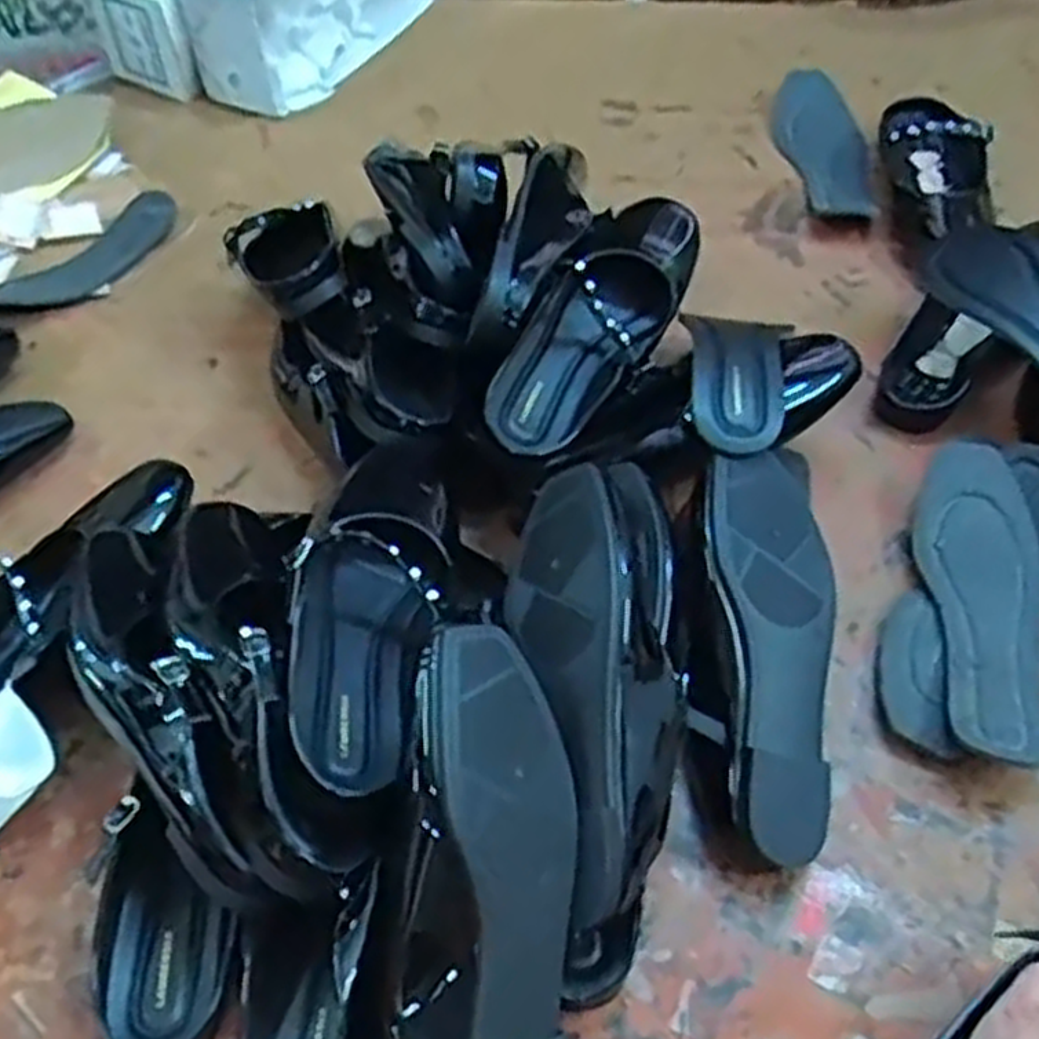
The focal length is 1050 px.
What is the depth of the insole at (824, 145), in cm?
96.1
